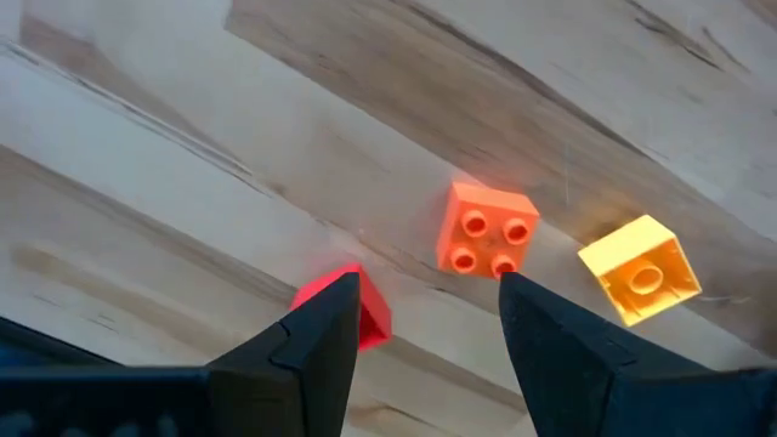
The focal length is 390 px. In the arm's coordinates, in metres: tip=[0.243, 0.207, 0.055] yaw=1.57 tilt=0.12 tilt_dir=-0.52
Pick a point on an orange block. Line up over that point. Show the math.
Orange block: at (488, 228)
Where the gripper would land: (431, 196)
Error right in the picture ≈ 0.022 m
Error up in the picture ≈ -0.004 m
Picture right, in the arm's axes = (cos(yaw), sin(yaw)) = (cos(1.57), sin(1.57)) = (0.001, 1.000)
Picture up, in the arm's axes = (-sin(yaw), cos(yaw)) = (-1.000, 0.001)
Move = error right * picture right + error up * picture up = 0.022 * (0.001, 1.000) + (-0.004) * (-1.000, 0.001) = (0.004, 0.022) m
Goal = tip + move = (0.243, 0.207) + (0.004, 0.022) = (0.247, 0.229) m
Distance to move = sqrt(0.004^2 + 0.022^2) = 0.022 m
Lined up before moving (within 0.02 m)? 0.022 >= 0.02, so no
